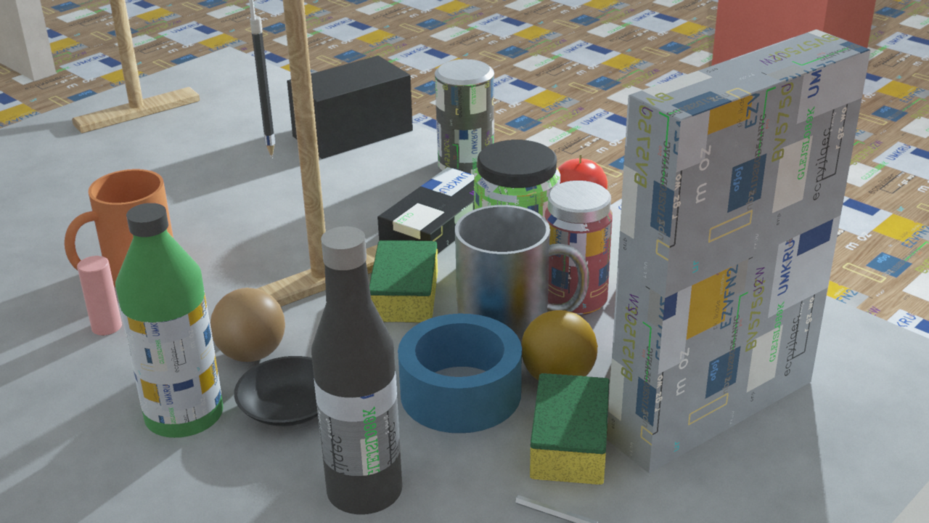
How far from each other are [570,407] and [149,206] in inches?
14.47

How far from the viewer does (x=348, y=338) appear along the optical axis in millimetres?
824

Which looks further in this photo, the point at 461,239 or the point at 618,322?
the point at 461,239

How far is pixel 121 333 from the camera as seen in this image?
111.1 centimetres

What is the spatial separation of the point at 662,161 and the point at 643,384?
0.193 m

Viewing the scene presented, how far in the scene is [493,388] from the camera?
3.172ft

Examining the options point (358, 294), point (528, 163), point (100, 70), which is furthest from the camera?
point (100, 70)

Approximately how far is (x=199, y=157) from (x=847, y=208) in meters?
1.673

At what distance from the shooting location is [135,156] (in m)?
1.417

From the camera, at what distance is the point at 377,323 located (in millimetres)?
837

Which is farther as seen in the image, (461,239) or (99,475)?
(461,239)

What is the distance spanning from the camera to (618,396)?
0.935m

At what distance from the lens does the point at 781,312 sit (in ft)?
3.116

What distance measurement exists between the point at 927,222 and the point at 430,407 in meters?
1.897

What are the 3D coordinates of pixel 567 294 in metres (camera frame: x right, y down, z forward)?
(0.097, 0.031, 1.103)

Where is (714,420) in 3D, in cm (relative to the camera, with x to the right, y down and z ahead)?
(20.4, 12.9, 96.1)

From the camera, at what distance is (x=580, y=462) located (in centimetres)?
91.5
